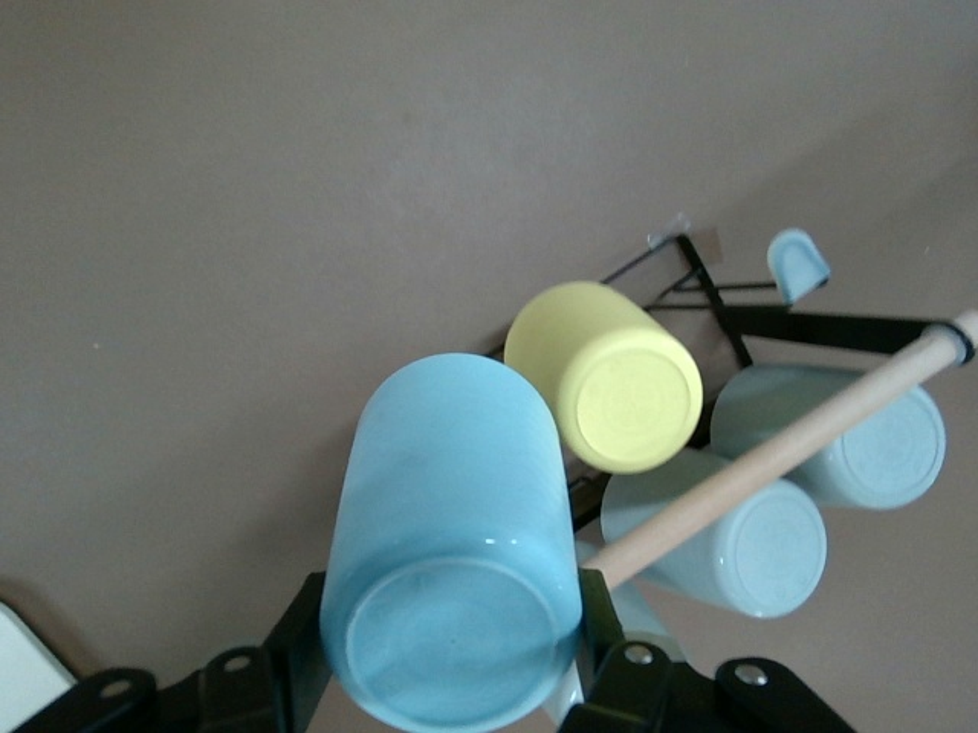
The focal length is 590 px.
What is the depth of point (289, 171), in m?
0.340
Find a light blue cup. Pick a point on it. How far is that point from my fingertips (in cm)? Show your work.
Where the fingertips would meet: at (456, 596), depth ~ 16.4 cm
Light blue cup: at (450, 617), depth ~ 12.3 cm
Ahead = object depth - fingertip depth = 12.3 - 16.4 = -4.1 cm
Right of the fingertips ~ 0.1 cm
Down from the fingertips ~ -1.1 cm
Distance = sqrt(ahead**2 + right**2 + down**2) = sqrt((-4.1)**2 + 0.1**2 + (-1.1)**2) = 4.2 cm
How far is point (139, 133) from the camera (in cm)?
32.4
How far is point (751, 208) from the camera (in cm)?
39.0
